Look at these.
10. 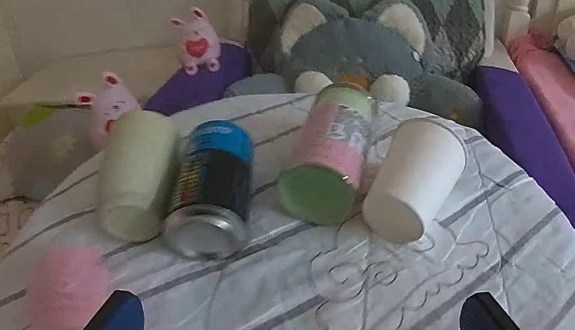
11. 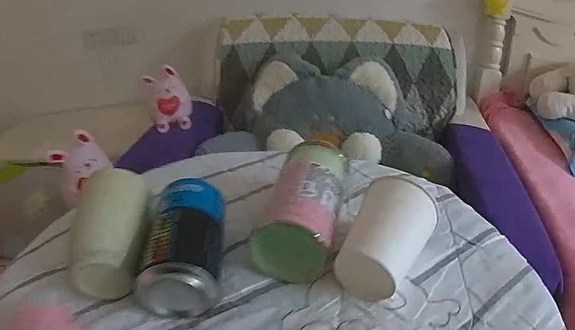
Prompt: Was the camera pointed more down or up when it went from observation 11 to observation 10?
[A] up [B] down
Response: B

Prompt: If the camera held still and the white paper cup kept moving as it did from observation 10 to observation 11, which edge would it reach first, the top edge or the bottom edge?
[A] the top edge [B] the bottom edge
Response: B

